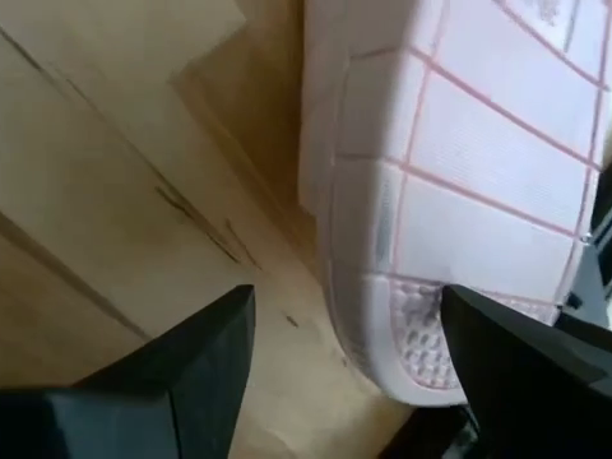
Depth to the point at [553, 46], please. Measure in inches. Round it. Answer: 5 in
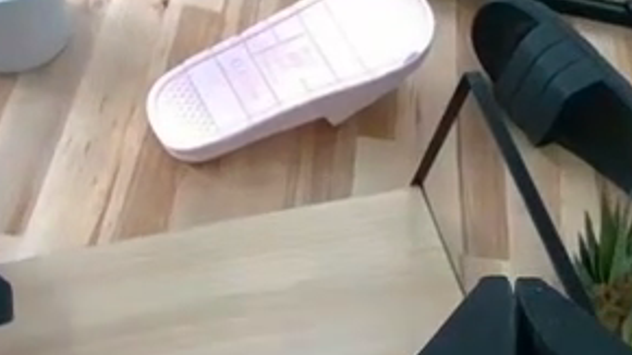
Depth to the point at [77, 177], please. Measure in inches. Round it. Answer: 22 in
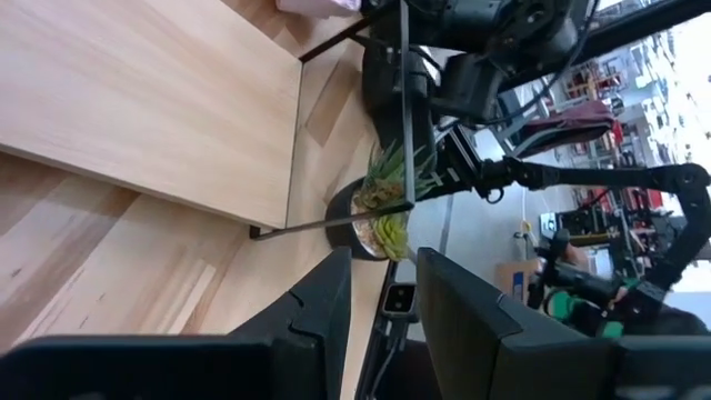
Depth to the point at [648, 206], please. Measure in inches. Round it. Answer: 147 in
